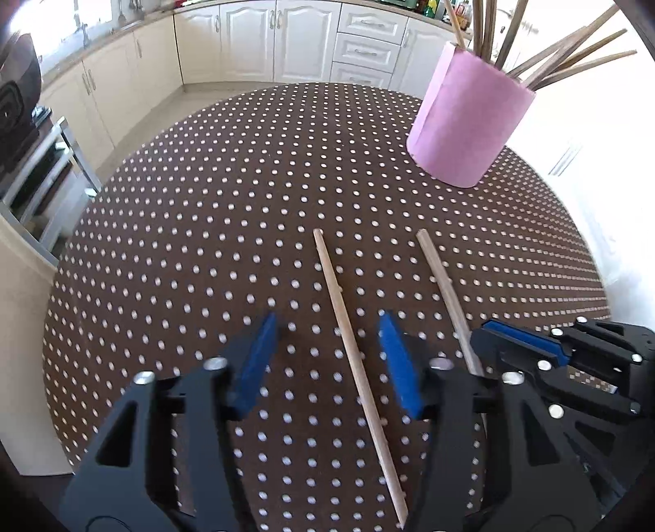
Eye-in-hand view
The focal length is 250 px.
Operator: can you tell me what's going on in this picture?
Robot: black gripper jaws with blue tips are held over a dotted round table with two thin sticks lying on it and a pink cup full of more sticks near the back.
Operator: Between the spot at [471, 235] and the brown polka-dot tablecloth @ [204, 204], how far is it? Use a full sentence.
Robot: The real-world distance between the brown polka-dot tablecloth @ [204, 204] and the spot at [471, 235] is approximately 0.20 m.
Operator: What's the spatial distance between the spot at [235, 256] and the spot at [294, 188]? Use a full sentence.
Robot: A string stretched from the spot at [235, 256] to the spot at [294, 188] would measure 0.06 m.
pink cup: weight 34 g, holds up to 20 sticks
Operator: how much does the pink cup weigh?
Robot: 34 g
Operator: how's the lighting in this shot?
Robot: it's bright, with the right side and the window looking washed out.
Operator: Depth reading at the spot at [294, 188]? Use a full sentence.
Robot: The spot at [294, 188] lies at roughly 0.18 m from the camera.
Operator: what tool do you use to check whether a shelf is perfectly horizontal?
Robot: a spirit level
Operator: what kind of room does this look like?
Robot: a kitchen with white cabinets
